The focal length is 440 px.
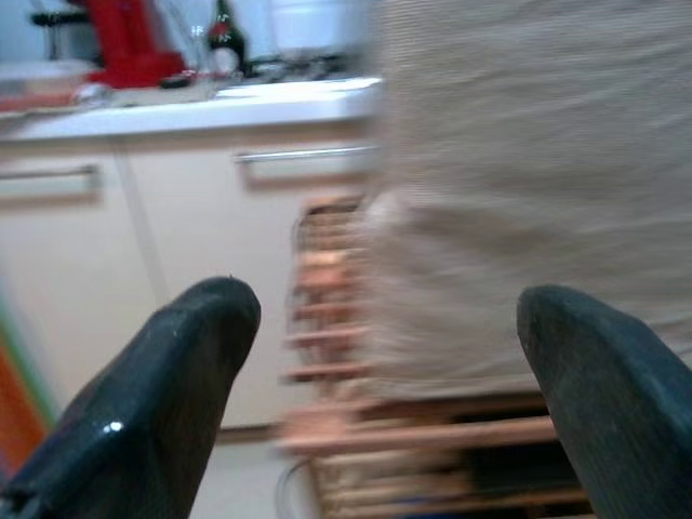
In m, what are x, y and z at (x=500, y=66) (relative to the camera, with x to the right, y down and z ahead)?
(0.086, -0.115, 0.250)

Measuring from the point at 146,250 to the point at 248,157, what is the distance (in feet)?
0.905

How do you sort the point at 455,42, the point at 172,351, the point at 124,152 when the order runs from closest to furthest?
the point at 172,351 → the point at 455,42 → the point at 124,152

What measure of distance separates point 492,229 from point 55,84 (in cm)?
86.2

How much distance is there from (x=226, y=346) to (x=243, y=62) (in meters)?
1.119

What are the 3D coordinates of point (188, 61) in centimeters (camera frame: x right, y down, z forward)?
(-40.7, -51.1, 107.7)

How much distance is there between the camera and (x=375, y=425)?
1.172 feet

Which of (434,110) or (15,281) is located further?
(15,281)

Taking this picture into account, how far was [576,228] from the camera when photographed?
0.291m

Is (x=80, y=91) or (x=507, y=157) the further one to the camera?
(x=80, y=91)

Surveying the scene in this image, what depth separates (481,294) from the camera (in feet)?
1.025

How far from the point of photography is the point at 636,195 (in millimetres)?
282

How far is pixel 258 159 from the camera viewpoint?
763 mm

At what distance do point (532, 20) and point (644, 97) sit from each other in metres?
0.084

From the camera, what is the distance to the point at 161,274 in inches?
33.61

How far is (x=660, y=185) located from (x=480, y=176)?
11.7 centimetres

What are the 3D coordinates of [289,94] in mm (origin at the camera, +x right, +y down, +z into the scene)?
(-109, -299, 759)

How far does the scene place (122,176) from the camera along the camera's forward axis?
77.7 centimetres

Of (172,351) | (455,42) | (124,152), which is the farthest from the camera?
(124,152)

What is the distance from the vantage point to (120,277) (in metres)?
0.857

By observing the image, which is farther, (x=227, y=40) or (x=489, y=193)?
(x=227, y=40)

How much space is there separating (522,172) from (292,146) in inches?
21.50

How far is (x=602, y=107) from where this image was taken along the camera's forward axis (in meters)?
0.259
